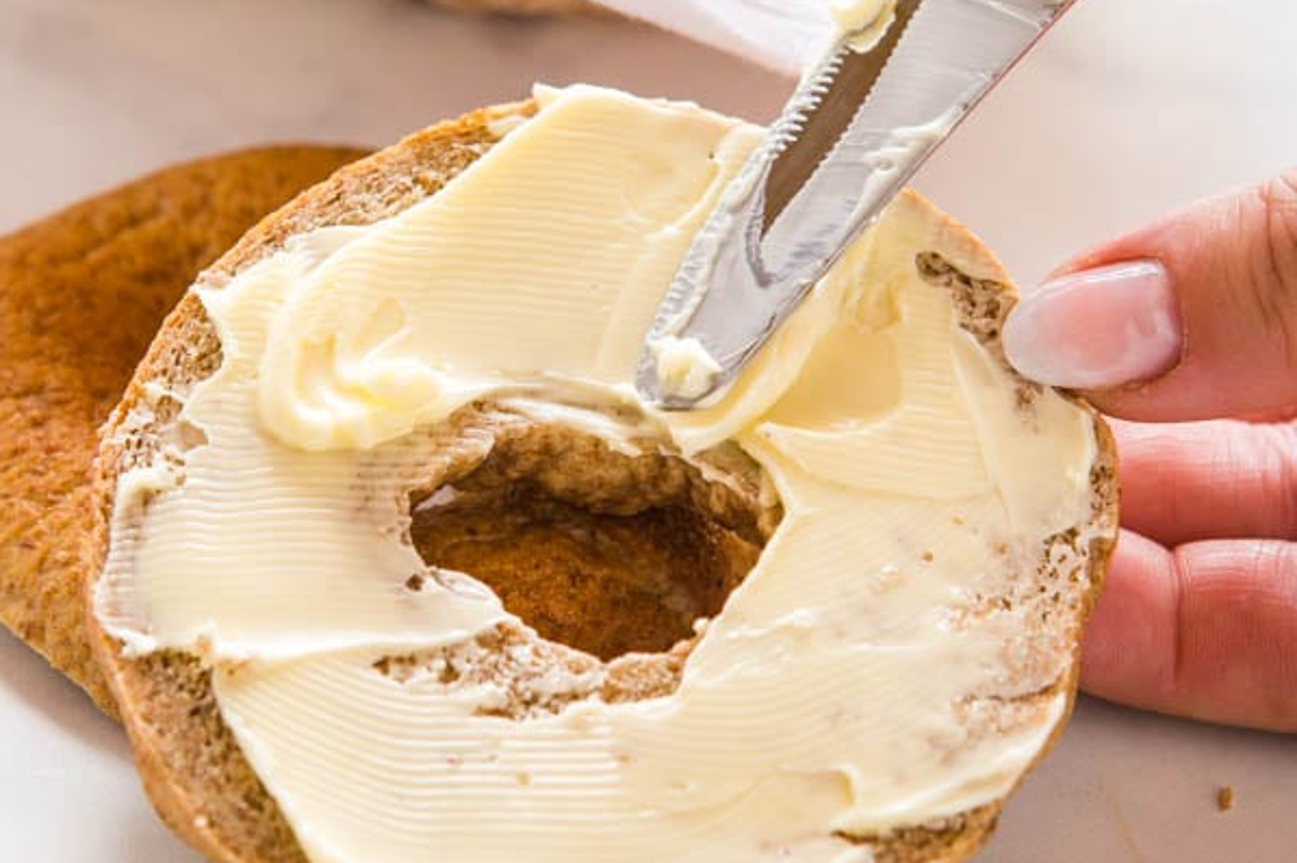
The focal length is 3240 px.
measured distance pixel (x=1226, y=259) to the buttered bagel half at (x=586, y=558): 77 mm
depth reading for the buttered bagel half at (x=586, y=558): 358 mm
pixel (x=1070, y=447)–pixel (x=233, y=577) distance: 88 mm
pixel (x=597, y=449) depth from viewpoint: 342 mm
pixel (x=233, y=577) observed depth: 330 mm
pixel (x=1226, y=259) depth: 340 mm
